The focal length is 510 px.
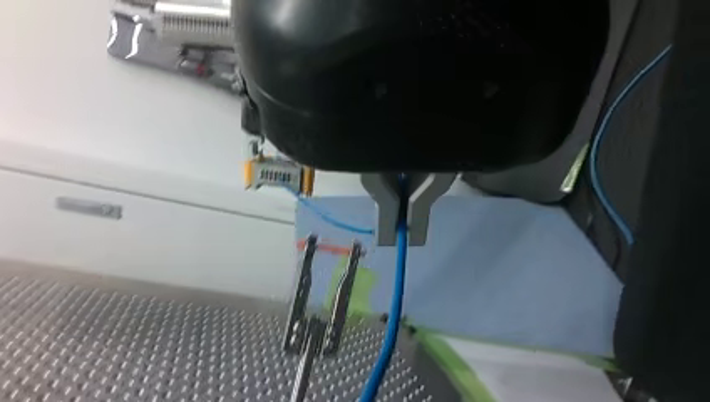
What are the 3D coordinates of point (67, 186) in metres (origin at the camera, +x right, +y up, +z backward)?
(-0.577, 0.059, -1.007)

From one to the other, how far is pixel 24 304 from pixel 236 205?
65.7 centimetres

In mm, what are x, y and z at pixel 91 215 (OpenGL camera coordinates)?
(-540, 3, -1024)

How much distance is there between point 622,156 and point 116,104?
1.18 meters

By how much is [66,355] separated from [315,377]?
0.21 m

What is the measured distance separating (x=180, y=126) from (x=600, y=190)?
101.3 centimetres

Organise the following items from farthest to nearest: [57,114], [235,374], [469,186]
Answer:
[469,186] > [57,114] > [235,374]

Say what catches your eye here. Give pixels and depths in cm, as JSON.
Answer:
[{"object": "clip", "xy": [313, 332], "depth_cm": 27.3}]

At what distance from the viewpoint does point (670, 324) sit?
2.276ft

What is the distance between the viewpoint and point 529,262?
1051mm

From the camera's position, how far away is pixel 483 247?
1.07 m

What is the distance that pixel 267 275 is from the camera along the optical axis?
1116 millimetres

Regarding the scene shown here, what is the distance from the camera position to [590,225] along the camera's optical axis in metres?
1.16

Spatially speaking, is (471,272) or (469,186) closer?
(471,272)

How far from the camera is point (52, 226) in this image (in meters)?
1.01

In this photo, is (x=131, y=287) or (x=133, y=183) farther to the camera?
(x=133, y=183)

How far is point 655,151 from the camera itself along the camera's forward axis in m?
0.81

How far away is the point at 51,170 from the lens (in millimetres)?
1034
